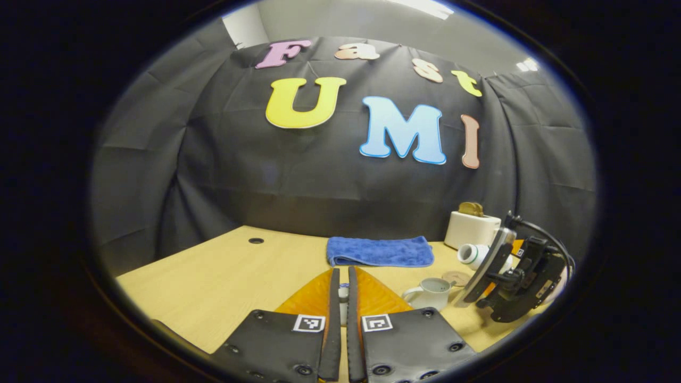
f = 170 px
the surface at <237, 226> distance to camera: 67.6cm
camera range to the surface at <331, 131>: 64.6cm
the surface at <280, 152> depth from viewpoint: 63.5cm
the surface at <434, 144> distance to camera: 65.2cm
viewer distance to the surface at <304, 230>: 68.5cm
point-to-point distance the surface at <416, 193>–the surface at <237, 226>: 81.5cm
